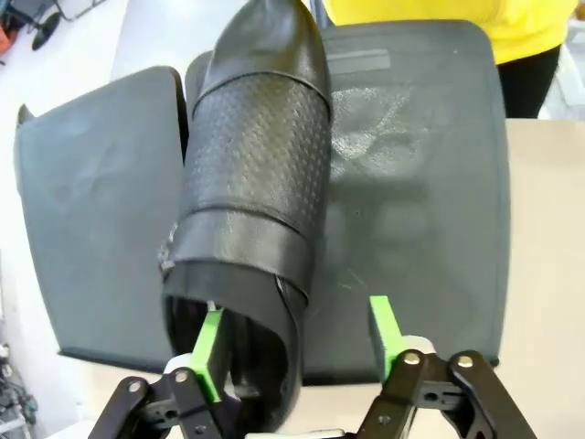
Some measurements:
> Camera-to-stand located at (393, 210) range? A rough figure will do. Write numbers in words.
twenty centimetres
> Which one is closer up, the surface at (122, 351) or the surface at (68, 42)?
the surface at (122, 351)
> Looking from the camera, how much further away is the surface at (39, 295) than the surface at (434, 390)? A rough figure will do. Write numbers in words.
one hundred forty-four centimetres
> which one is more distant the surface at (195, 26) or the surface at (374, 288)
the surface at (195, 26)
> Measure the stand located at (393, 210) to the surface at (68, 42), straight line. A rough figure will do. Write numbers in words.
two hundred sixty-one centimetres
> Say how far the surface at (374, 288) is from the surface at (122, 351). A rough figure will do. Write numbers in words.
twenty-four centimetres
